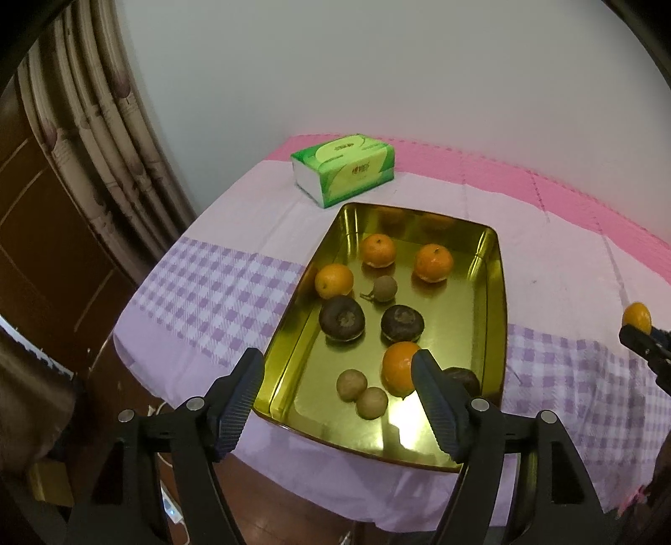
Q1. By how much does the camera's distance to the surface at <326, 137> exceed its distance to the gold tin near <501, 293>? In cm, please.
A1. Roughly 34.4 cm.

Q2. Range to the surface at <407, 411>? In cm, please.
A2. Roughly 18.7 cm.

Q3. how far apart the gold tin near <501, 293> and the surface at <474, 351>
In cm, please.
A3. Roughly 5.9 cm.

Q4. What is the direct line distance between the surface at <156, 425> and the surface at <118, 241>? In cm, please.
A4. Roughly 105.6 cm.

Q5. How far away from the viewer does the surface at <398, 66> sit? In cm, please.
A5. Roughly 35.6 cm.

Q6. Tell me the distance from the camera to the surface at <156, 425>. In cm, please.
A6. Roughly 6.1 cm.

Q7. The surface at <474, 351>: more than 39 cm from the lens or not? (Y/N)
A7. N.

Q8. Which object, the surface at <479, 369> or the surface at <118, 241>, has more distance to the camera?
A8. The surface at <118, 241>.

